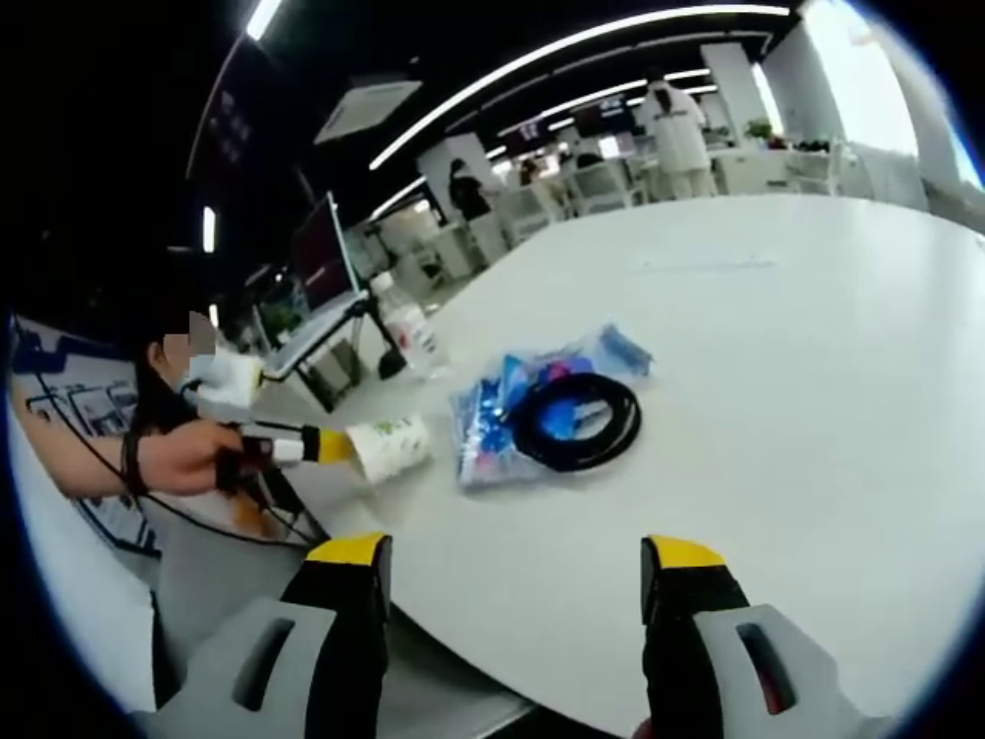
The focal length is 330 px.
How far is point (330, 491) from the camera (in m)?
0.378
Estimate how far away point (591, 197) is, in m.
2.446
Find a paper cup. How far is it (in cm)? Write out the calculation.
Position in the image: (391, 447)
Opposite edges: (383, 422), (401, 470)
Apparent size = √((401 − 383)² + (470 − 422)²) = 51 px
Actual size ≈ 5.2 cm
Depth = focal length × actual size ÷ apparent size = 330 × 5.2 ÷ 51 = 33.6 cm
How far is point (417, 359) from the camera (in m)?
0.480
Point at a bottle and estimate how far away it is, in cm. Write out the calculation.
Position in the image: (405, 319)
Opposite edges: (391, 334), (425, 315)
Apparent size = √((425 − 391)² + (334 − 315)²) = 39 px
Actual size ≈ 5.7 cm
Depth = focal length × actual size ÷ apparent size = 330 × 5.7 ÷ 39 = 48.2 cm
